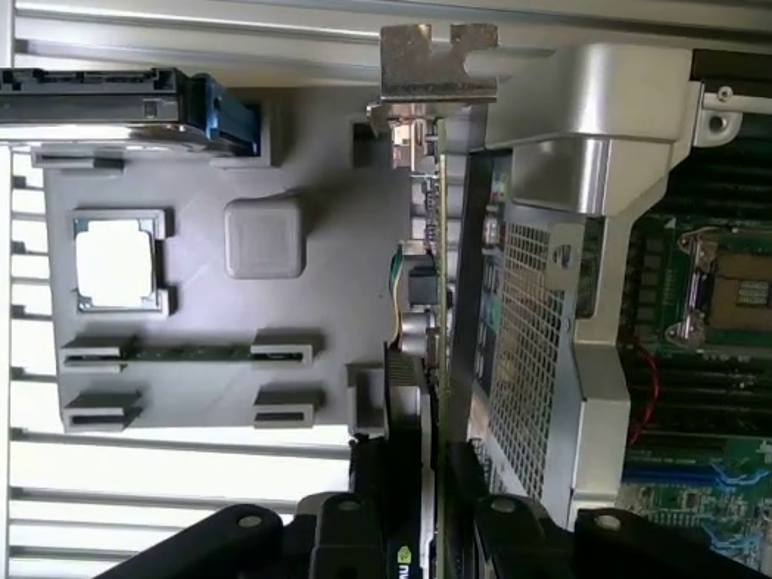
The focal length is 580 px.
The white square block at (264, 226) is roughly 3 cm across.
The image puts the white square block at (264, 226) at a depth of 21 cm.
